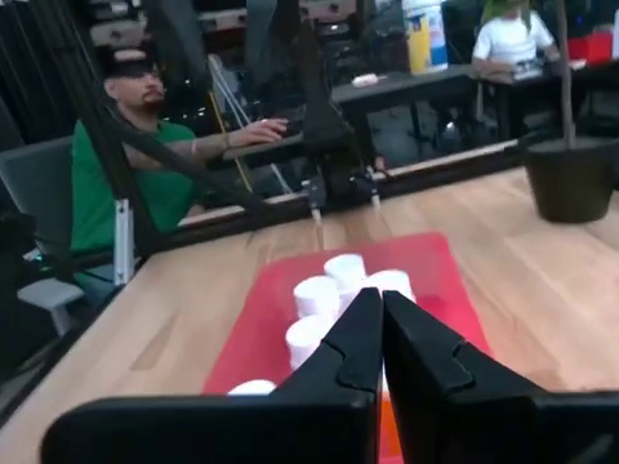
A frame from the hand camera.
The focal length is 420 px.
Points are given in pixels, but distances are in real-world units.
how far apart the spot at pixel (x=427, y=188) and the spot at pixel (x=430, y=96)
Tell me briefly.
They're about 67.0 cm apart.

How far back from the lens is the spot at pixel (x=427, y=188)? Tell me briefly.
Close to 77.1 cm.

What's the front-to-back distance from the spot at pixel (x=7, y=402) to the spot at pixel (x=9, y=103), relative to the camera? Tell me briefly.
232.8 cm behind.

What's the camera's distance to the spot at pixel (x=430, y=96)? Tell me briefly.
I'd say 131.4 cm.

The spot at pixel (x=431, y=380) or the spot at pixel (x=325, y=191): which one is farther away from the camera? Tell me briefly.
I think the spot at pixel (x=325, y=191).

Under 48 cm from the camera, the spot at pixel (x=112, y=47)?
yes

